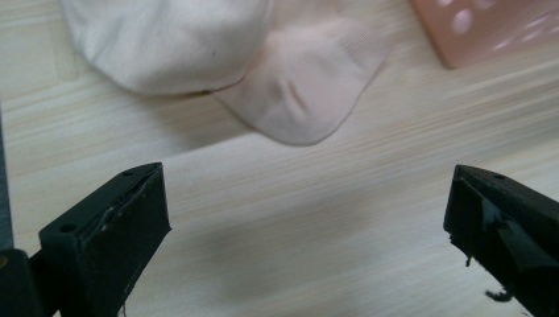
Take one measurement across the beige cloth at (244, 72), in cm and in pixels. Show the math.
Actual span ≈ 13.2 cm
Edge pixels: (102, 72), (375, 72)
Apparent span = 375 - 102 = 273 px
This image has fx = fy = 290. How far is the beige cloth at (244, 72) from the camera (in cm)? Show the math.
Distance from the camera = focal length · actual span / apparent span = 290 · 13.2 / 273 = 14.0 cm
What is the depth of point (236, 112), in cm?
13.6
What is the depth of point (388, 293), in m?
0.122
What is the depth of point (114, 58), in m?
0.132
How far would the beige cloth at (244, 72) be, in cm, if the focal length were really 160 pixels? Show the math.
Distance from the camera = focal length · actual span / apparent span = 160 · 13.2 / 273 = 7.7 cm
